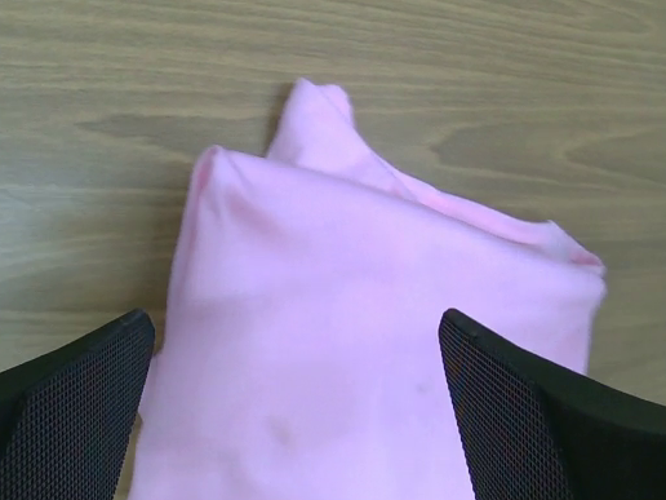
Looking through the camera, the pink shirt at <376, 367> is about 26.3 centimetres away.
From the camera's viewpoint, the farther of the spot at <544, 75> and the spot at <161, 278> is the spot at <544, 75>.
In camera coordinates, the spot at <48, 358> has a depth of 10.1 centimetres.
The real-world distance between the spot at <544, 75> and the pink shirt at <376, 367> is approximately 22.3 centimetres.
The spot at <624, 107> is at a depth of 36.9 centimetres.
